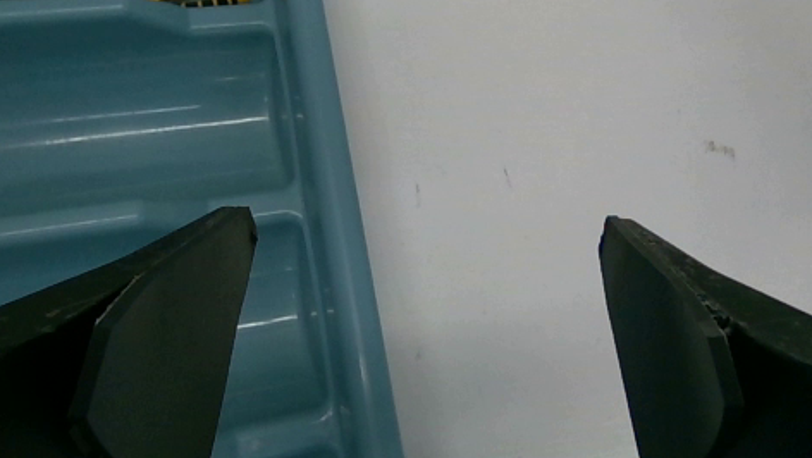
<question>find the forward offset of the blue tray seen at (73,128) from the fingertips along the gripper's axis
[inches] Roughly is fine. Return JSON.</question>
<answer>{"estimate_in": 7}</answer>
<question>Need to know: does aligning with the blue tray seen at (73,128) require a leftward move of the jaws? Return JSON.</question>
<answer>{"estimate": true}</answer>
